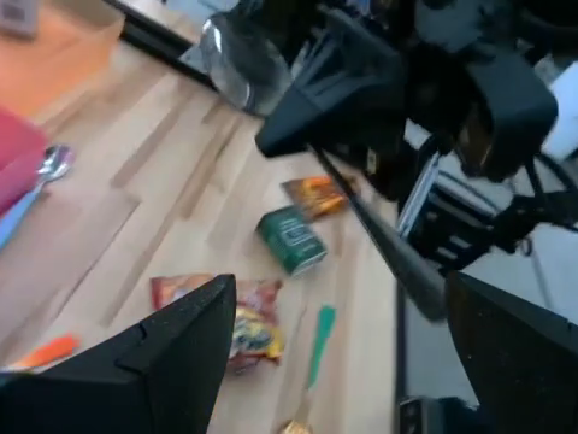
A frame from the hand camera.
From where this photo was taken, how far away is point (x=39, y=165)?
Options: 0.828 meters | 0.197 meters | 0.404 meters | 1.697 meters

0.404 meters

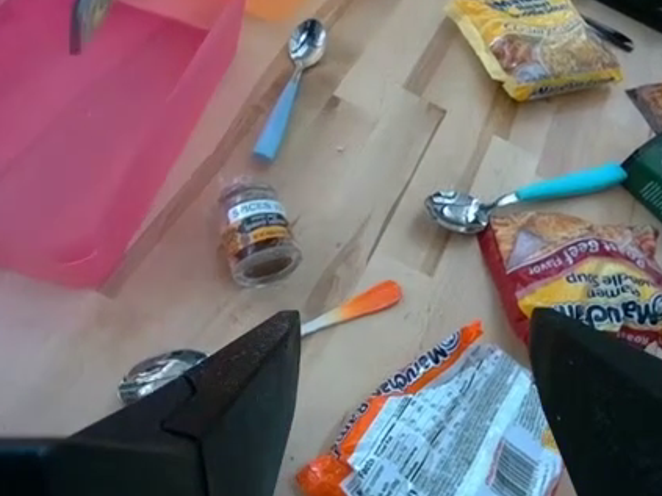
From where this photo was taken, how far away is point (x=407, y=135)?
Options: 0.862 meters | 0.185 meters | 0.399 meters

0.399 meters

